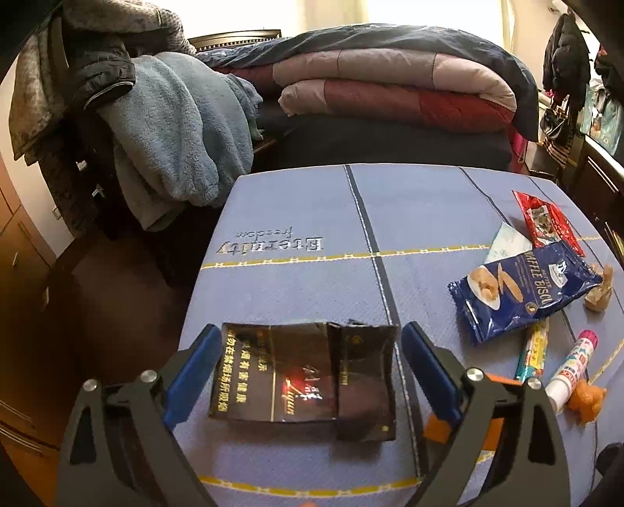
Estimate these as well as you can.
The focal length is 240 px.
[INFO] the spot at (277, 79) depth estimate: 506 millimeters
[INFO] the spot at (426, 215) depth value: 209 millimeters
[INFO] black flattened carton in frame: yes
